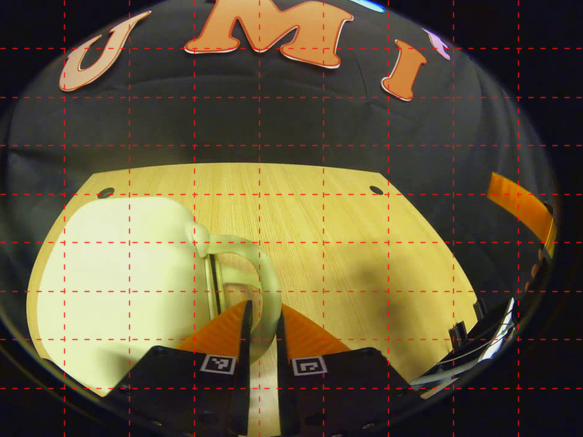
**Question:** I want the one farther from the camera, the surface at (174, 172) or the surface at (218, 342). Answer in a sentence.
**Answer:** My answer is the surface at (174, 172).

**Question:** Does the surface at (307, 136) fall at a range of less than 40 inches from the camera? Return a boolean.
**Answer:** True

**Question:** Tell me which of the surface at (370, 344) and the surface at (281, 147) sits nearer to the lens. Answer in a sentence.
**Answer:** It looks like the surface at (370, 344) is nearer.

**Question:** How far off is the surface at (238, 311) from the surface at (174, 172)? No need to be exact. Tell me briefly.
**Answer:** approx 18 inches

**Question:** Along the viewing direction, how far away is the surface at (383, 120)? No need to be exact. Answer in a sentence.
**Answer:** Its depth is about 20 inches.

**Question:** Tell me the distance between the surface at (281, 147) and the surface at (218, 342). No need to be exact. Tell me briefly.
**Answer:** Roughly 21 inches in a straight line.

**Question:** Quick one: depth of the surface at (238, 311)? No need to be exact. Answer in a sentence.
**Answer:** It's about 5 inches away.

